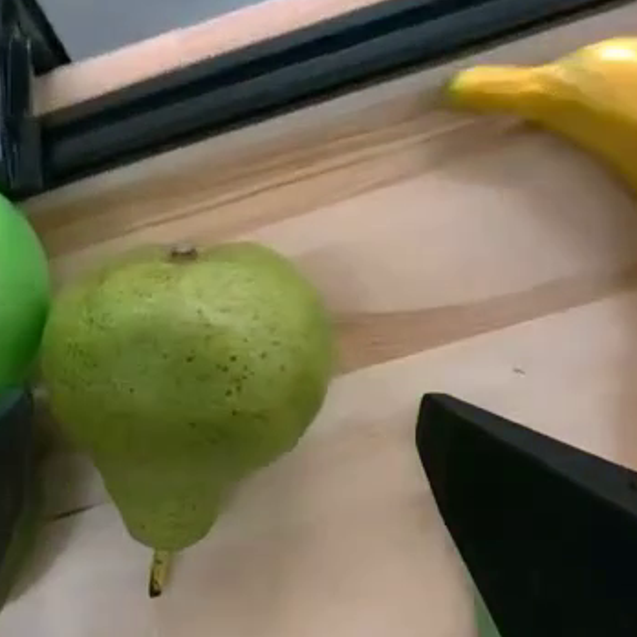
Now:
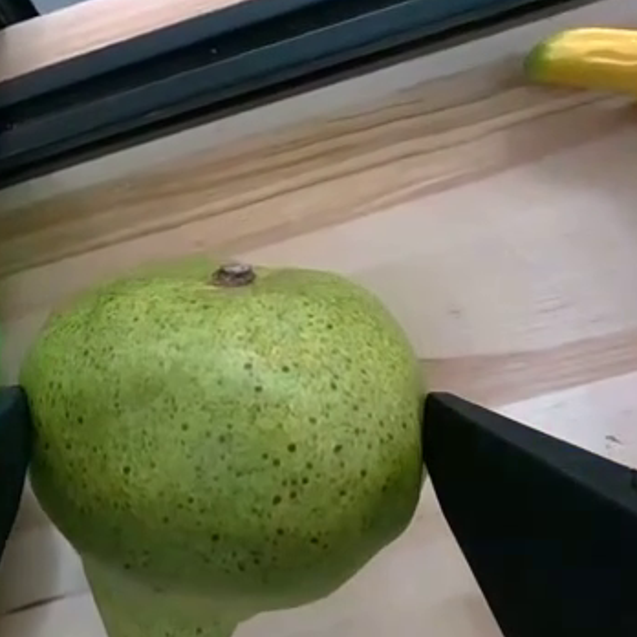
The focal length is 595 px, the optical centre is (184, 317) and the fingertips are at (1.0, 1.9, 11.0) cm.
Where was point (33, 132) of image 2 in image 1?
[77, 147]
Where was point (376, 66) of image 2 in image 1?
[327, 97]
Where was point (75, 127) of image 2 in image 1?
[107, 143]
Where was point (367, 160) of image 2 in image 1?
[324, 166]
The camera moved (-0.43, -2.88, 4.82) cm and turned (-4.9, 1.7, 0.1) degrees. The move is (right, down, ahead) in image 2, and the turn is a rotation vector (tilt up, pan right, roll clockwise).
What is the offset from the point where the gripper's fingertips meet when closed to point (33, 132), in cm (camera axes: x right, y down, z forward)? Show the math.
Same point in image 1: (77, 147)
Lens distortion: small
With the camera's turn undone = (77, 147) rotated by (4.9, -1.7, -0.1) degrees = (55, 89)
Parallax in y = 89 − 132 = -43 px
Pixels from centre = 89 − 317 = -228 px
Depth = (focal length × move down − pixels from centre × move ahead) ÷ parallax = (595 × (-2.88) − (-228) × 4.82) ÷ (-43) = (-1713.6 − (-1098.96)) ÷ (-43) = -614.64 ÷ (-43) = 14.3 cm
Right of the camera = (x − centre x) × depth ÷ focal length = (33 − 184) × 14.3 ÷ 595 = -3.6 cm
Down from the camera = (y − centre y) × depth ÷ focal length = (132 − 317) × 14.3 ÷ 595 = -4.4 cm
From the fingertips = (right, down, depth) − fingertips = (-3.6, -4.4, 14.3) − (1.0, 1.9, 11.0) = (-4.6, -6.3, 3.3) cm
Between the fingers? no
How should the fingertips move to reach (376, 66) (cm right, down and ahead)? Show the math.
Same point in image 1: (327, 97)
Lens distortion: small
With the camera's turn undone = (327, 97) rotated by (4.9, -1.7, -0.1) degrees = (313, 39)
Parallax in x = 313 − 376 = -63 px
Pixels from centre = 313 − 184 = 129 px
Depth = (focal length × move right − pixels from centre × move ahead) ÷ parallax = (595 × (-0.43) − 129 × 4.82) ÷ (-63) = (-255.85 − 621.78) ÷ (-63) = -877.63 ÷ (-63) = 13.9 cm
Right of the camera = (x − centre x) × depth ÷ focal length = (376 − 184) × 13.9 ÷ 595 = 4.5 cm
Down from the camera = (y − centre y) × depth ÷ focal length = (66 − 317) × 13.9 ÷ 595 = -5.9 cm
From the fingertips = (right, down, depth) − fingertips = (4.5, -5.9, 13.9) − (1.0, 1.9, 11.0) = (3.5, -7.8, 2.9) cm
Between the fingers? no
